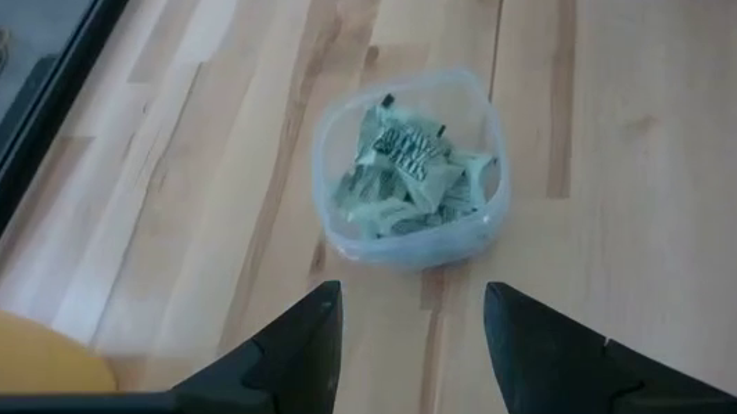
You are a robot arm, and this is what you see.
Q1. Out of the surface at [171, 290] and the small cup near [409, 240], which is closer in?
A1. It looks like the small cup near [409, 240] is nearer.

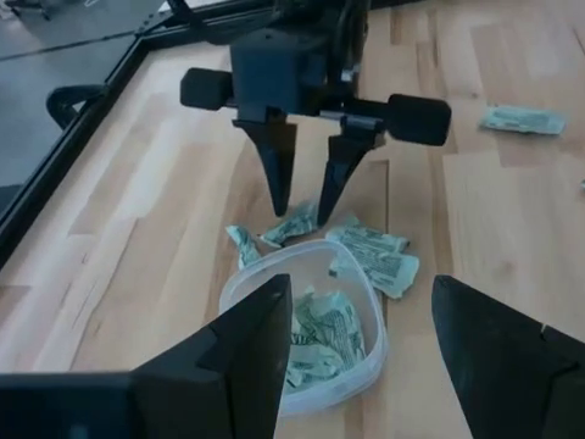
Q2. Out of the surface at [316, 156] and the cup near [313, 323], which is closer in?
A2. It looks like the cup near [313, 323] is nearer.

